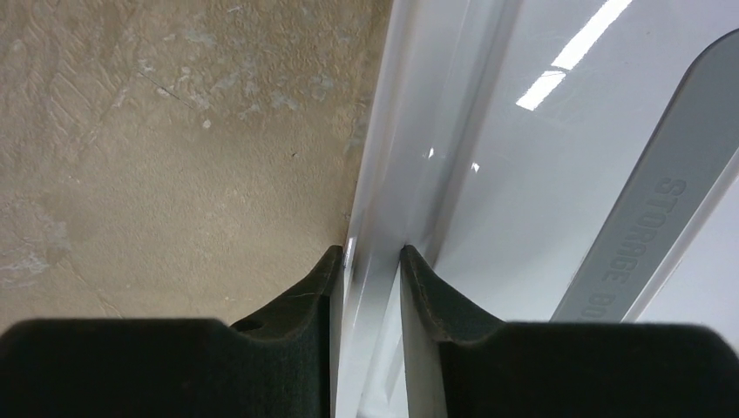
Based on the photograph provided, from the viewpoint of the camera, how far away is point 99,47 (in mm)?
117

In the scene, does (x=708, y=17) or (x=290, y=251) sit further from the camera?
(x=290, y=251)

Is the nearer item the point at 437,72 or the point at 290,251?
the point at 437,72

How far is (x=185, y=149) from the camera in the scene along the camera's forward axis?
13.4cm

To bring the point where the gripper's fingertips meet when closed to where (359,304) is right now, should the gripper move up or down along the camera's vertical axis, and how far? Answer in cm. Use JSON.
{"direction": "down", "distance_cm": 2.3}

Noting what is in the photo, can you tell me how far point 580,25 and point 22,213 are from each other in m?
0.205

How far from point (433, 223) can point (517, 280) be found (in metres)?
0.045

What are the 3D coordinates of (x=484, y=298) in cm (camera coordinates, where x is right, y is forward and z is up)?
(4.6, 16.0, -3.5)

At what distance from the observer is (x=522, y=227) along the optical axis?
0.143 m

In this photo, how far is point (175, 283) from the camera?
16.0 cm

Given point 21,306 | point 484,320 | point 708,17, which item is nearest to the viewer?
point 484,320

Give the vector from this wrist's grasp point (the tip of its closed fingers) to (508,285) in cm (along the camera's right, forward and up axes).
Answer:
(5.6, 0.7, -1.4)

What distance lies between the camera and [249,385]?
4.7 centimetres

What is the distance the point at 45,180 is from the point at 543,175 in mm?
180

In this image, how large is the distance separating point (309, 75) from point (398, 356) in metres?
0.128

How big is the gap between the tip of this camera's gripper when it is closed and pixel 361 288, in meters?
0.019

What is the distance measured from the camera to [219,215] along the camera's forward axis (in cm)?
14.7

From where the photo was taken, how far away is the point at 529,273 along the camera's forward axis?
0.153m

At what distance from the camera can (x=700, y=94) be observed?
119 millimetres

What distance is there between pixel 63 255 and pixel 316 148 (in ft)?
0.371

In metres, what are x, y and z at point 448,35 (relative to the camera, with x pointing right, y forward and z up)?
(0.022, 0.114, 0.054)

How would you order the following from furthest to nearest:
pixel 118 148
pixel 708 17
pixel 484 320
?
pixel 118 148, pixel 708 17, pixel 484 320

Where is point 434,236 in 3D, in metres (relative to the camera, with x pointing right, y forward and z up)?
(0.022, 0.147, -0.008)

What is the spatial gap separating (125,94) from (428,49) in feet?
0.329

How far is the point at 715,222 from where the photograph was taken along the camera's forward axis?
0.141 metres

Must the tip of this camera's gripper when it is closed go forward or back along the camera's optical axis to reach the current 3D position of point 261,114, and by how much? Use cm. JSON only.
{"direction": "back", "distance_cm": 2.0}

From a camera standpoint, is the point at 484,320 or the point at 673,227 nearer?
the point at 484,320
